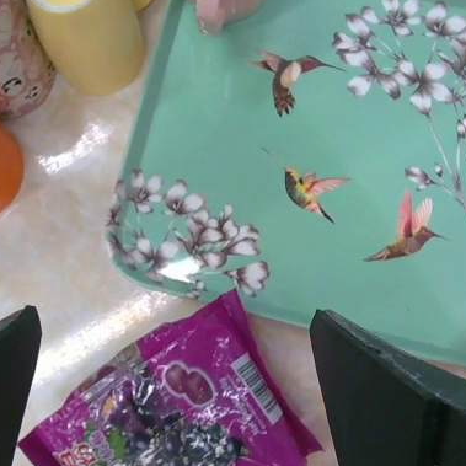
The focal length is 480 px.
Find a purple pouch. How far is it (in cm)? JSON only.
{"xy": [181, 433], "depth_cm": 32.0}
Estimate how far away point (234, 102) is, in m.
0.41
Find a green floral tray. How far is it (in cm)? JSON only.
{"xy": [394, 189], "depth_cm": 39.1}
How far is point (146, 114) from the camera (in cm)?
40.8
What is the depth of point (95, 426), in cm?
32.4
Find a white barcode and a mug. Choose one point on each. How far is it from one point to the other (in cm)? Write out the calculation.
White barcode: at (244, 365), depth ~ 32.5 cm
Mug: at (80, 0), depth ~ 32.1 cm
Offset in the image plane ~ 26.9 cm
Depth offset = 32.5 - 32.1 = 0.4 cm
Distance = sqrt(offset in the image plane**2 + depth offset**2) = sqrt(26.9**2 + 0.4**2) = 26.9 cm
